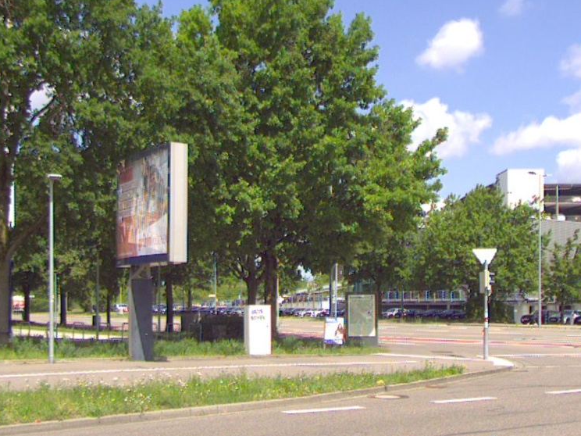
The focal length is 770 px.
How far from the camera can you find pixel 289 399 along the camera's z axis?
12350 mm

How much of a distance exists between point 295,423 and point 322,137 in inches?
756

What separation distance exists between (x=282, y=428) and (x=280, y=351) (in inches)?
536

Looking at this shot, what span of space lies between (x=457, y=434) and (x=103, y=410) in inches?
190

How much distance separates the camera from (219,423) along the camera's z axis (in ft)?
32.9

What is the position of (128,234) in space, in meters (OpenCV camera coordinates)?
(-4.44, 0.43, 20.84)

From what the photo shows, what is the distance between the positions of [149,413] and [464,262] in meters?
63.3

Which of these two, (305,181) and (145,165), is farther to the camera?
(305,181)

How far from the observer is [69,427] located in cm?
966

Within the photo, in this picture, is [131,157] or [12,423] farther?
[131,157]

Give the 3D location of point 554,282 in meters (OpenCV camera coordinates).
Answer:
(21.83, 5.20, 65.09)

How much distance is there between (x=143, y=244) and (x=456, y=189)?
205ft

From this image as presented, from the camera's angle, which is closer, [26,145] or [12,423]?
[12,423]

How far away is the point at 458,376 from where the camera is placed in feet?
57.0

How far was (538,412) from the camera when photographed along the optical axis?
10908 mm

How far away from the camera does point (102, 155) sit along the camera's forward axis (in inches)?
1106

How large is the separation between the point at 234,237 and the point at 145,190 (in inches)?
459

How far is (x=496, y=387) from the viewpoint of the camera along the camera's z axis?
581 inches

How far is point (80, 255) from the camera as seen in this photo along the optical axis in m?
59.8

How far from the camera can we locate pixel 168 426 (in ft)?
31.6

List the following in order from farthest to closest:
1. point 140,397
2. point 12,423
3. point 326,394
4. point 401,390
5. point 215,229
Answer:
point 215,229, point 401,390, point 326,394, point 140,397, point 12,423

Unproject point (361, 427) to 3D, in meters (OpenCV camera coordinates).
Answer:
(0.89, 2.51, 9.49)

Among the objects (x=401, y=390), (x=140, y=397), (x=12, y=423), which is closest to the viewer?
(x=12, y=423)
